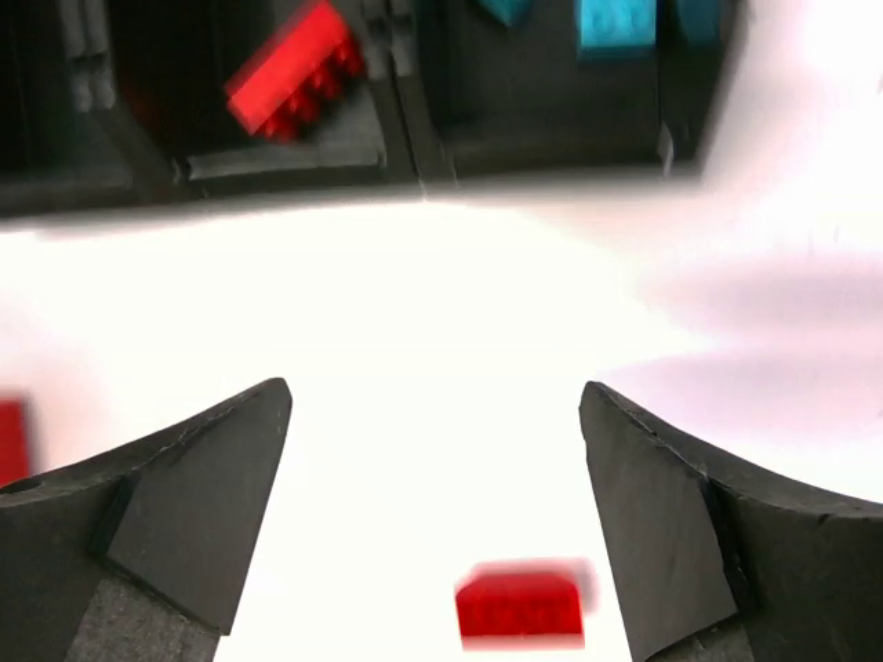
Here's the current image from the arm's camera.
From the camera's perspective, does the hand sit right or left of the black divided tray near <117, 120>?
a. right
b. left
a.
To bring the cyan lego near <609, 24> to the red lego near <278, 93>, should the robot move it toward the left or the right side of the image?
a. left
b. right
a.
